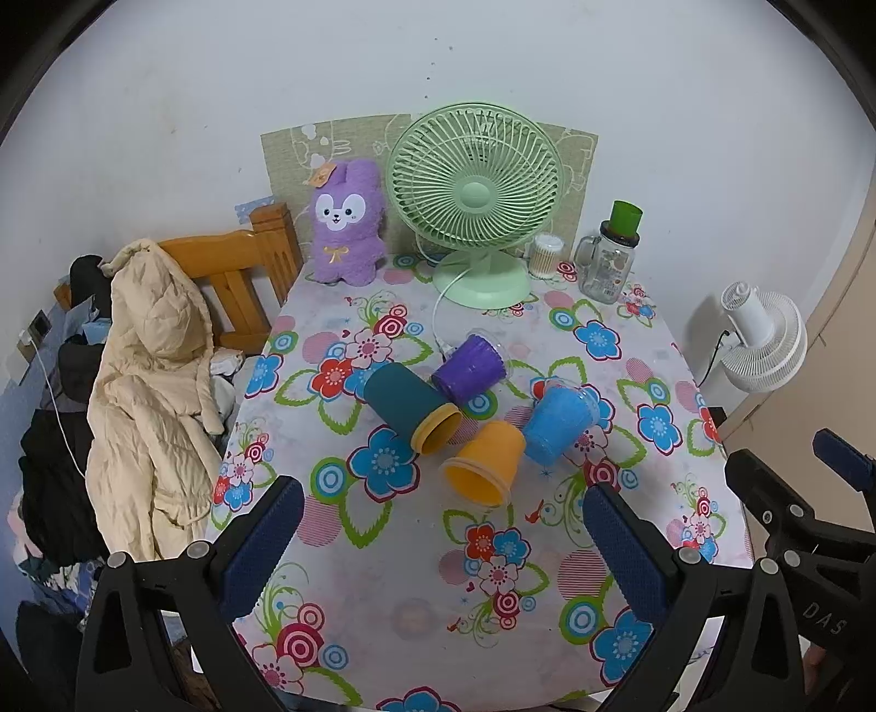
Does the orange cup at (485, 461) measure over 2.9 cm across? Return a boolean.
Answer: True
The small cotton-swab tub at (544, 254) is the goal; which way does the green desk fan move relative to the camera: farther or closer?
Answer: farther
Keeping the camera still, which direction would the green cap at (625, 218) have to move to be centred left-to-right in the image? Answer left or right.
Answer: left
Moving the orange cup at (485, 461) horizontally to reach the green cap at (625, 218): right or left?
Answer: right
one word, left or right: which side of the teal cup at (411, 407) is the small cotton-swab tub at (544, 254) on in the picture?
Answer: right
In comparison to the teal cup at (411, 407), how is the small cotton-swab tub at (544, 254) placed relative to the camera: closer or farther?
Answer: farther
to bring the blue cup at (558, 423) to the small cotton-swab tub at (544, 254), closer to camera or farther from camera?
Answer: farther
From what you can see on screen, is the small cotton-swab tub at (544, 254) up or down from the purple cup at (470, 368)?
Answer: up
